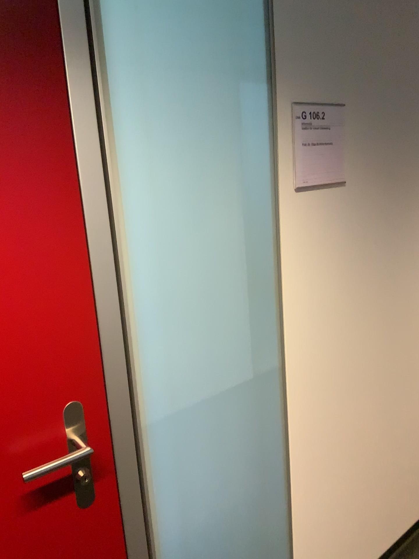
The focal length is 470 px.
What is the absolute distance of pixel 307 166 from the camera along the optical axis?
49.4 inches

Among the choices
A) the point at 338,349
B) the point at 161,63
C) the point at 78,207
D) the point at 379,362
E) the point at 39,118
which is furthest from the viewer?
the point at 379,362

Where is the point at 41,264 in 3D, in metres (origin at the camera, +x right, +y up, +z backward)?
(-0.30, 0.02, -0.84)

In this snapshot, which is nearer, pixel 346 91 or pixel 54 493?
pixel 54 493

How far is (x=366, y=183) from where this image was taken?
1445 mm

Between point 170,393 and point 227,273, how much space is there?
312 millimetres

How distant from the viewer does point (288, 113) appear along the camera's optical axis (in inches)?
46.6

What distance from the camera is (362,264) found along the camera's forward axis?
148cm

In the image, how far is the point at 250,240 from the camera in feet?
3.85

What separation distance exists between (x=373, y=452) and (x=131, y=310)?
1158 mm

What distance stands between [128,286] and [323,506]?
105 centimetres

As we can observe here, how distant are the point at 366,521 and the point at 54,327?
4.70 feet

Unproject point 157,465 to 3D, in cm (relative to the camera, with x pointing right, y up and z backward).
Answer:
(-12, -44, -107)

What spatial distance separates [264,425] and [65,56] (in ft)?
3.31

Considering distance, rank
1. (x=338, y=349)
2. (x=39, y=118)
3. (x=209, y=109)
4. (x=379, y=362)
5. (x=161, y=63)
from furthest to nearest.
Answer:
(x=379, y=362)
(x=338, y=349)
(x=209, y=109)
(x=161, y=63)
(x=39, y=118)

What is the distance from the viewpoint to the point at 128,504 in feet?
3.37

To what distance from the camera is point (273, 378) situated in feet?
4.21

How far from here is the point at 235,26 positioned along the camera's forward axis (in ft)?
3.49

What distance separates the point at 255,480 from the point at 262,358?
347 millimetres

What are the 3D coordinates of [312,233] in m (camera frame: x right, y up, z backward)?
(0.29, 0.11, -1.30)

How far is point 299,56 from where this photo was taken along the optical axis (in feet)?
3.90

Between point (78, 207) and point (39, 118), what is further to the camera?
point (78, 207)
